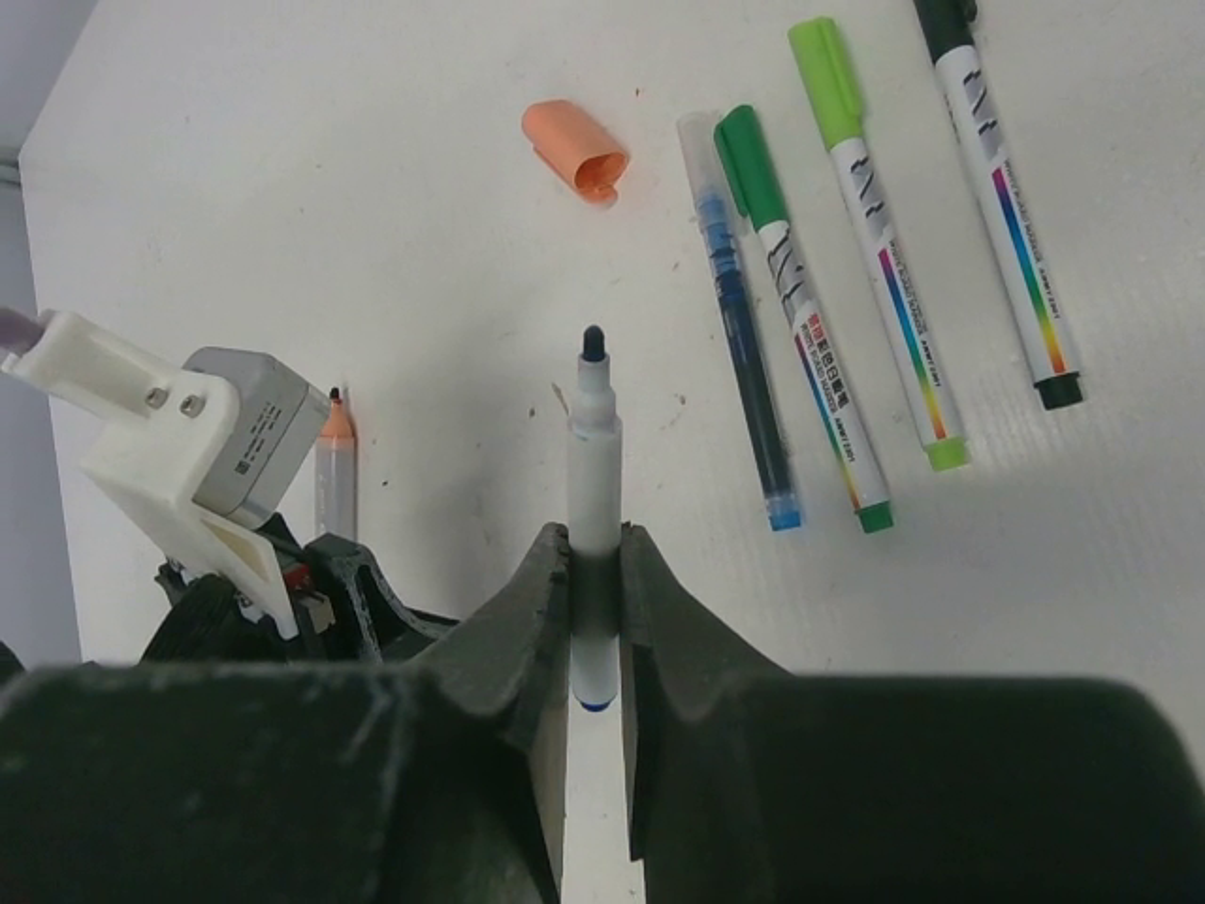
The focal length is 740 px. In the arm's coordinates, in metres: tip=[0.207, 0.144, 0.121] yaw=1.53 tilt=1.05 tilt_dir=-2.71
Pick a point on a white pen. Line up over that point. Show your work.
White pen: pixel (595, 432)
Spot straight below the gripper: (801, 513)
Error right in the image ≈ 0.022 m, ignoring height (the point only appears left of the landing spot because of the viewpoint)
Error up in the image ≈ 0.021 m
Image right, in the arm's axes = (cos(yaw), sin(yaw)) = (cos(1.53), sin(1.53)) = (0.041, 0.999)
Image up, in the arm's axes = (-sin(yaw), cos(yaw)) = (-0.999, 0.041)
Move = error right · image right + error up · image up = 0.022 · (0.041, 0.999) + 0.021 · (-0.999, 0.041) = (-0.020, 0.023) m
New position = tip + move = (0.207, 0.144) + (-0.020, 0.023) = (0.187, 0.167) m
Length of the move = √((-0.020)² + 0.023²) = 0.030 m
Already lined up (within 0.02 m)? 0.030 ≥ 0.02, so no
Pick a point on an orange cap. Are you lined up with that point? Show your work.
Orange cap: pixel (571, 142)
Spot straight below the gripper: (801, 513)
Error right in the image ≈ -0.078 m
Error up in the image ≈ 0.130 m
Image right, in the arm's axes = (cos(yaw), sin(yaw)) = (cos(1.53), sin(1.53)) = (0.041, 0.999)
Image up, in the arm's axes = (-sin(yaw), cos(yaw)) = (-0.999, 0.041)
Move = error right · image right + error up · image up = -0.078 · (0.041, 0.999) + 0.130 · (-0.999, 0.041) = (-0.133, -0.073) m
New position = tip + move = (0.207, 0.144) + (-0.133, -0.073) = (0.074, 0.071) m
Length of the move = √((-0.133)² + (-0.073)²) = 0.152 m
Lined up (within 0.02 m)? 0.152 ≥ 0.02, so no
